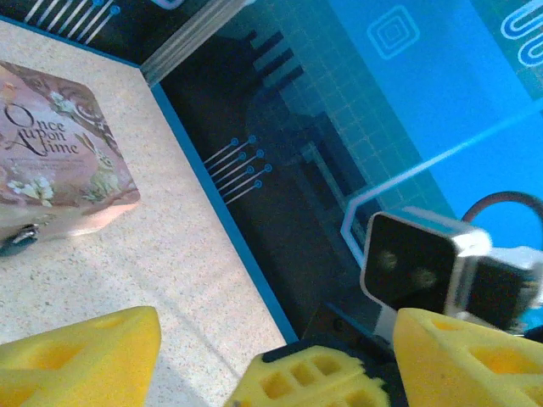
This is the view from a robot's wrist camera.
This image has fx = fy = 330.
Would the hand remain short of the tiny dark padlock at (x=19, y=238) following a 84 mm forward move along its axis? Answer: yes
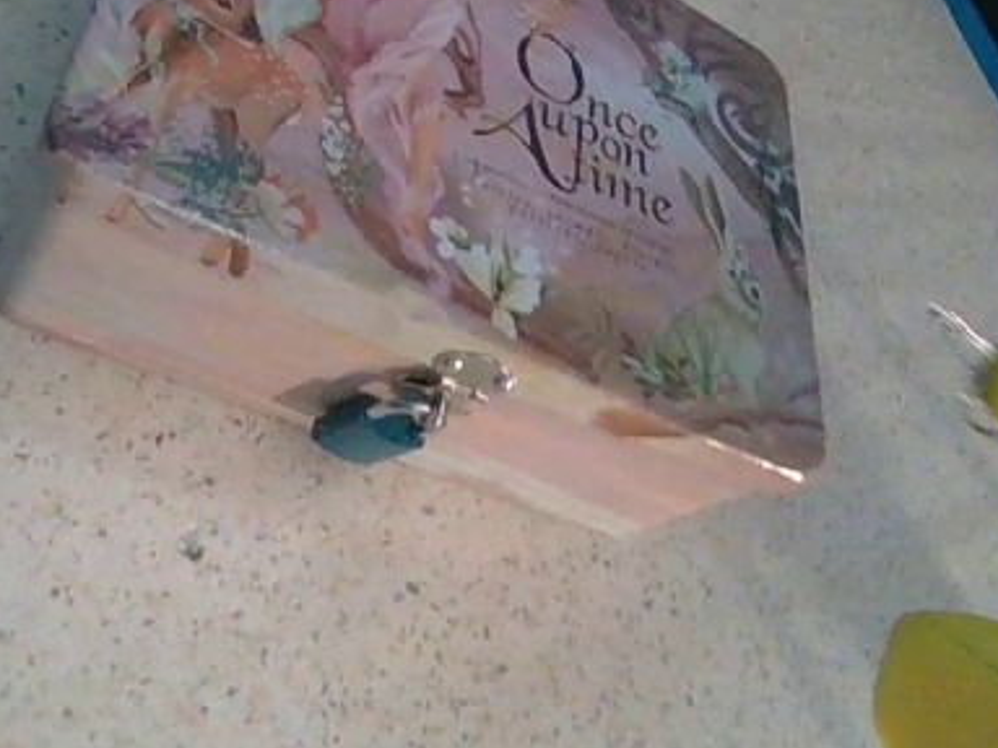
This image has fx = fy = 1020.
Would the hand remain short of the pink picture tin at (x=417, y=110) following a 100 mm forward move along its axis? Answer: yes
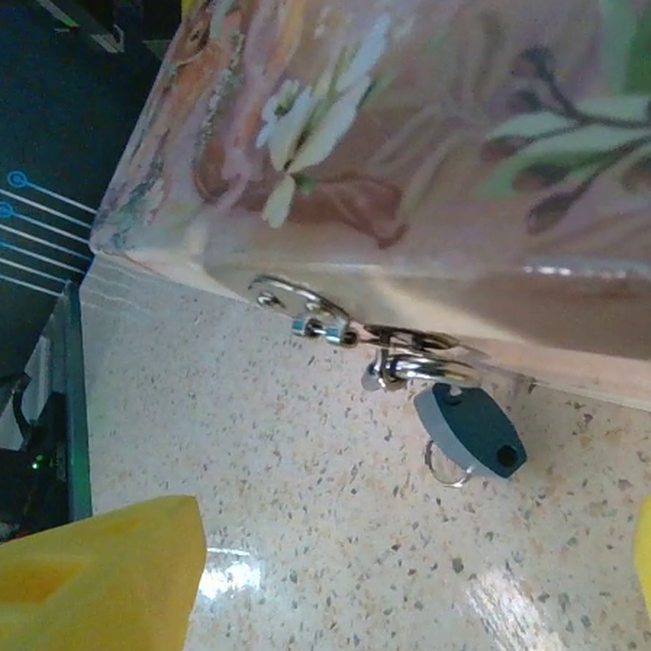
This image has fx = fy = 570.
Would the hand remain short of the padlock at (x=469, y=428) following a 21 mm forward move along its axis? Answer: yes
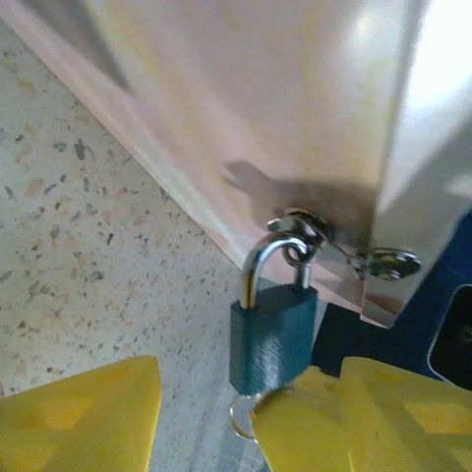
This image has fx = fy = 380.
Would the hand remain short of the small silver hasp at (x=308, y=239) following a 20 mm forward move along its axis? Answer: no
